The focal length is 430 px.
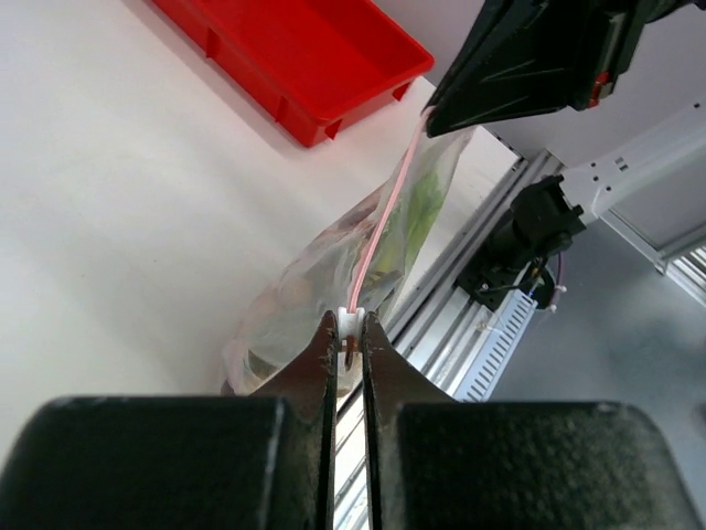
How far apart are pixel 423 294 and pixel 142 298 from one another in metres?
0.335

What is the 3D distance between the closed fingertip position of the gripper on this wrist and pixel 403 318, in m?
0.402

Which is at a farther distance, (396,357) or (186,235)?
(186,235)

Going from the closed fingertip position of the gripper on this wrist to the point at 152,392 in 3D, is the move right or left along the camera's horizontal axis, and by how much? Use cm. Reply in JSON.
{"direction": "left", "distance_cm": 19.2}

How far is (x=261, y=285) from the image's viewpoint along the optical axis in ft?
1.630

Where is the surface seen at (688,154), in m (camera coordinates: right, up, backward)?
(0.346, 0.119, -0.444)

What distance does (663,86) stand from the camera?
66.7 centimetres

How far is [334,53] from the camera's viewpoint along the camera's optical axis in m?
0.747

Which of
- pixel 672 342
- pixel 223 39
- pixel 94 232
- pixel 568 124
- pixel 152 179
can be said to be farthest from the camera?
pixel 568 124

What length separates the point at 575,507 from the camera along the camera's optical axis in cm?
3.0

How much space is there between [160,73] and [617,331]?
0.776 metres

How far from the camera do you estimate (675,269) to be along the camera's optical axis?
0.800m

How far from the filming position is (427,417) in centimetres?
3.5

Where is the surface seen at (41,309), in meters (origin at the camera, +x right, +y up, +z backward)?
(-0.300, -0.039, -0.405)

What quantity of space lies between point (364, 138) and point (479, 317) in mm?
322

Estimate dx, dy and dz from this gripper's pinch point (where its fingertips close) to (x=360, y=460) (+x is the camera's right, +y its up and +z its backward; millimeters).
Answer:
(5, -182, -296)

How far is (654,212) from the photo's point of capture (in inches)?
30.35

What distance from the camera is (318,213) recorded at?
0.573 metres

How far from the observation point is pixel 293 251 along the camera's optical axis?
534 mm

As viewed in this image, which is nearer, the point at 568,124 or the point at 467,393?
the point at 467,393

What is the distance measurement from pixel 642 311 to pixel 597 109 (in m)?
0.354

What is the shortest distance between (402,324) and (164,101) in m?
0.431

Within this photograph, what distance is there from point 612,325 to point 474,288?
258 mm

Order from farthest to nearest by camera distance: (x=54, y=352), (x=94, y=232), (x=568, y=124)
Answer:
(x=568, y=124) → (x=94, y=232) → (x=54, y=352)

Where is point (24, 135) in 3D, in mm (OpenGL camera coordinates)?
(-375, 150, -481)

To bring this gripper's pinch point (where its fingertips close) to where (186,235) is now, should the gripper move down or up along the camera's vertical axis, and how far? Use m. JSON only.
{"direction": "up", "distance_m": 0.055}

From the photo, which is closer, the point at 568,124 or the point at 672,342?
the point at 672,342
